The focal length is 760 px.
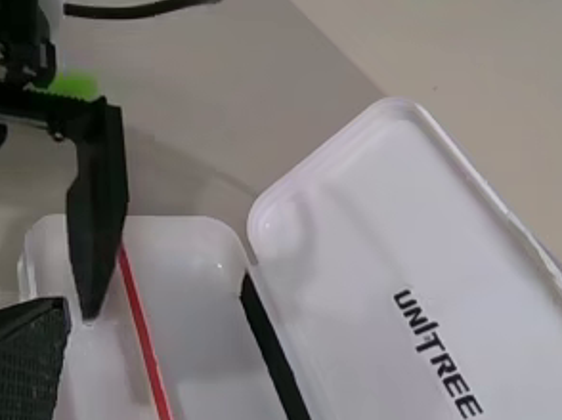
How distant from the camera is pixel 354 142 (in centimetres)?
31.6

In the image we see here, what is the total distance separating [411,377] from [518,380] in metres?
0.037

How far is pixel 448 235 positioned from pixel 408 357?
1.82 inches

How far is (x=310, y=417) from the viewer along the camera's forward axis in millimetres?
267

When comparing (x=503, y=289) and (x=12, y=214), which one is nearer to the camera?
(x=503, y=289)

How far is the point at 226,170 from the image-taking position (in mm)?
392

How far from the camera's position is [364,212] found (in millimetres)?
296

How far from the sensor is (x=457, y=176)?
28.0cm

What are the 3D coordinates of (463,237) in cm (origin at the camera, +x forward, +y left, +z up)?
(26.6, -6.4, -1.0)

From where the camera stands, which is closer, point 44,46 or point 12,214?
point 44,46

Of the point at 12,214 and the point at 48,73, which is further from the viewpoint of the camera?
the point at 12,214

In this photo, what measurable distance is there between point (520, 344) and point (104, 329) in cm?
15.2

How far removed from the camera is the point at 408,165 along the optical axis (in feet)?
0.967

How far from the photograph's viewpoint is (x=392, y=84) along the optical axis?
52.3 centimetres

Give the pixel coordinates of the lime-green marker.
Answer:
(64, 86)

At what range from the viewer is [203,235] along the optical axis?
32.7 centimetres

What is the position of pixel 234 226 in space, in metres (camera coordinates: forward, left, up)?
(0.358, 0.022, -0.008)

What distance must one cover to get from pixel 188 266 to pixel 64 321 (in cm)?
22.4
